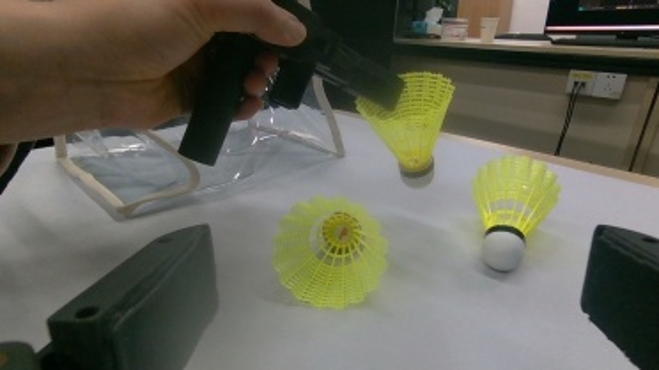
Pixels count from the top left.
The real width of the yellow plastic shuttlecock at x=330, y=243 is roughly 6.5 cm.
